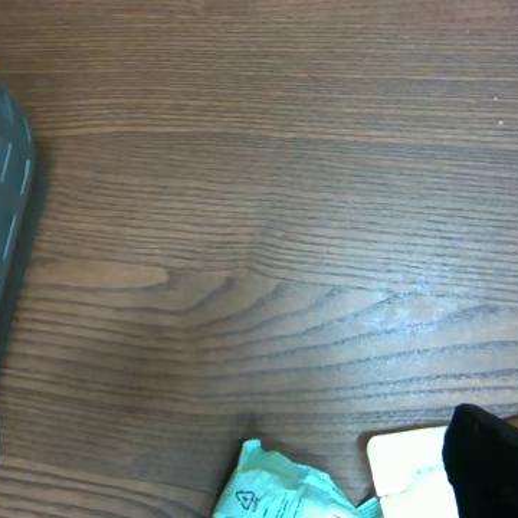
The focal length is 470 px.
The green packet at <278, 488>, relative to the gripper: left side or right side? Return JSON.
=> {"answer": "right"}
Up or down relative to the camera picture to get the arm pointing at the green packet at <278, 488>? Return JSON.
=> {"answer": "down"}
